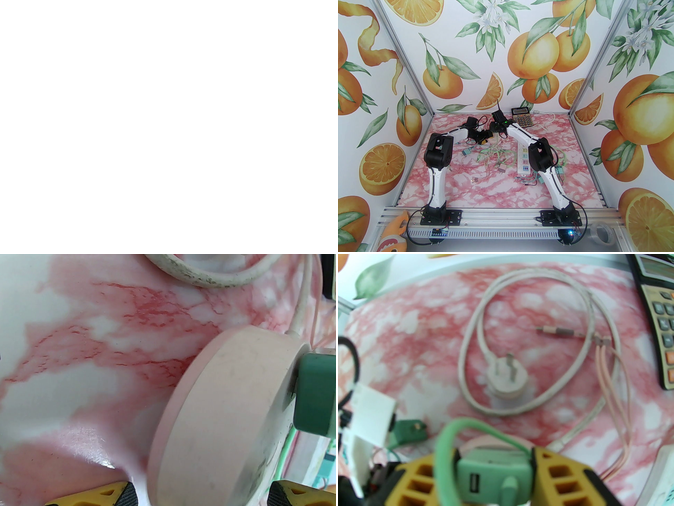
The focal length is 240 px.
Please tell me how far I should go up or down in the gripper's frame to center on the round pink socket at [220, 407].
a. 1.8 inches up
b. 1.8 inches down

a

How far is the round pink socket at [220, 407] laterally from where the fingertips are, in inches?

0.4 inches to the right.

